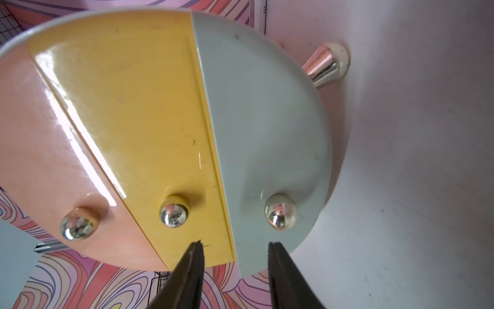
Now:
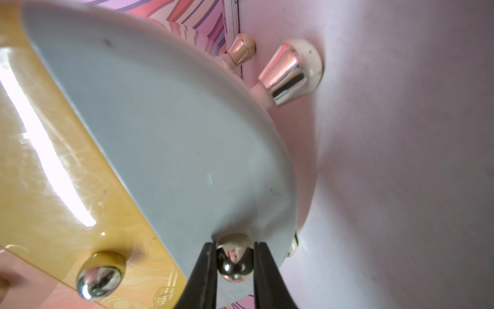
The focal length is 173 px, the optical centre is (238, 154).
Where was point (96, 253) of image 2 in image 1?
[170, 195]
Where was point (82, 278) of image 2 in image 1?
[164, 211]
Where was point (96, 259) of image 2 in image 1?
[171, 198]
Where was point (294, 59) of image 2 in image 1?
[329, 55]
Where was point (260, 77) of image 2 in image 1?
[303, 67]
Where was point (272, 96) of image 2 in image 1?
[312, 81]
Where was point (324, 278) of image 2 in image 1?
[339, 233]
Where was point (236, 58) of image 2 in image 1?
hidden
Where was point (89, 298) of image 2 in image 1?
[169, 226]
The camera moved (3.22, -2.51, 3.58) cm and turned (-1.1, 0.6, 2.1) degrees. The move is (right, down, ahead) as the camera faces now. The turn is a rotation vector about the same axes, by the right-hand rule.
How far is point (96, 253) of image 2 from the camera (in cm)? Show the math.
Match in image 1: (170, 195)
Lens distortion: small, but non-square pixels can throw off triangulation
Depth ≈ 10.4 cm
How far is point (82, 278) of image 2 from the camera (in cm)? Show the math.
Match in image 1: (164, 211)
Lens distortion: small, but non-square pixels can throw off triangulation
Depth ≈ 9.8 cm
